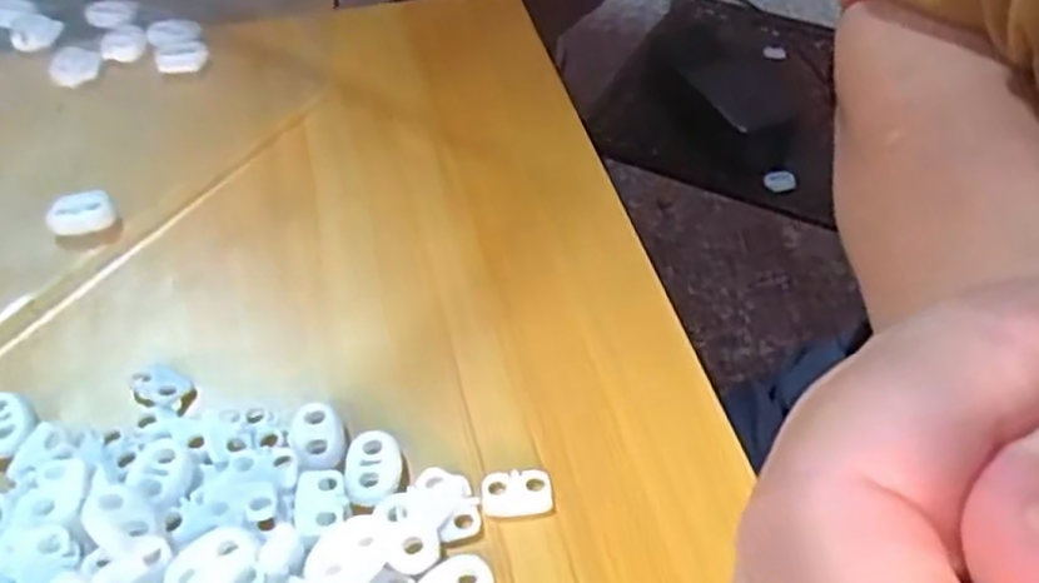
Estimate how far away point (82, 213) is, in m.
0.310
